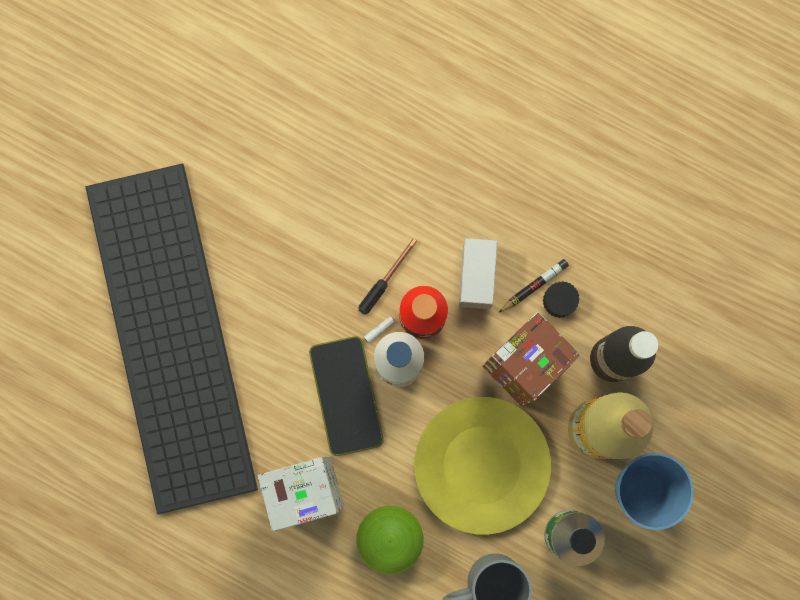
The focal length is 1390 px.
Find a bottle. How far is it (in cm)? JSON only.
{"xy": [423, 312], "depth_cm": 167.6}
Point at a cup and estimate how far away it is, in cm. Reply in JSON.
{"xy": [654, 491], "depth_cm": 176.9}
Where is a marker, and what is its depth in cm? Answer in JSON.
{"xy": [535, 284], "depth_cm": 179.1}
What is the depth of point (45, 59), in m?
1.83
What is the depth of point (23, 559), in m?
1.76
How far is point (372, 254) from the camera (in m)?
1.81
